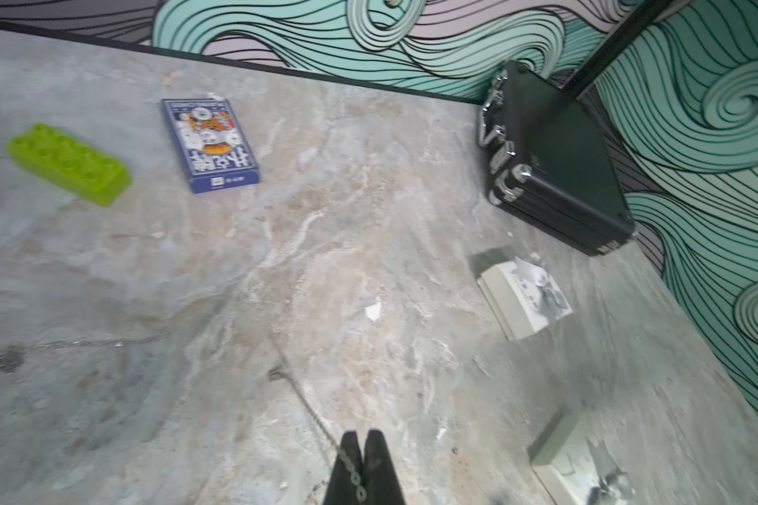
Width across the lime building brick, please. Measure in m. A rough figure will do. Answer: 0.04 m
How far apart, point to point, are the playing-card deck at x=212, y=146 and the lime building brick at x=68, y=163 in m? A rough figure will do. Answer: 0.10 m
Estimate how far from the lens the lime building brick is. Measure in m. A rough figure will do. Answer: 0.22 m
